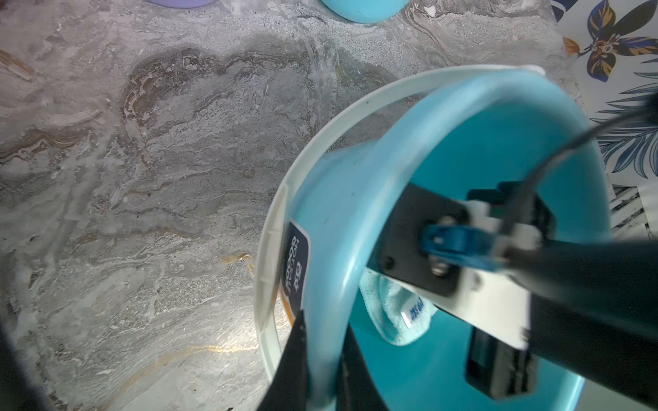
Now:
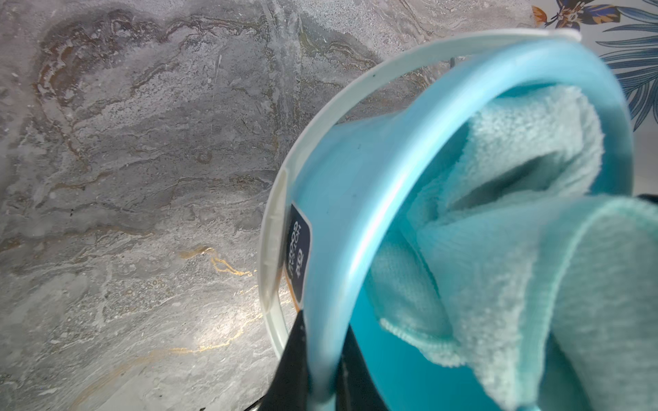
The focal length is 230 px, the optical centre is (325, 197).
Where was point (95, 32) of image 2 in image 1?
[170, 66]
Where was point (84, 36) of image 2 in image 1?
[161, 70]
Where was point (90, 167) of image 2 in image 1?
[156, 177]
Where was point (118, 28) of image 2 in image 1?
[188, 63]
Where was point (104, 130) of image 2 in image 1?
[169, 146]
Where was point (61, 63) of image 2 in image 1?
[142, 91]
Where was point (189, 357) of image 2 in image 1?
[222, 356]
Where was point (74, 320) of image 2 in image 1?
[131, 309]
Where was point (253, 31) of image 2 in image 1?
[296, 64]
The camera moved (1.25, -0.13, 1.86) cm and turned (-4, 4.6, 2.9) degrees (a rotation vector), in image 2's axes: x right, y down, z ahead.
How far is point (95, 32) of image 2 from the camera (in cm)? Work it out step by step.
Same point in image 1: (170, 66)
Lens distortion: small, but non-square pixels can throw off triangulation
Depth ~ 20.0 cm
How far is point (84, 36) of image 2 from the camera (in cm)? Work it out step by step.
Same point in image 1: (161, 70)
Lens distortion: small, but non-square pixels can throw off triangulation
Depth ~ 19.7 cm
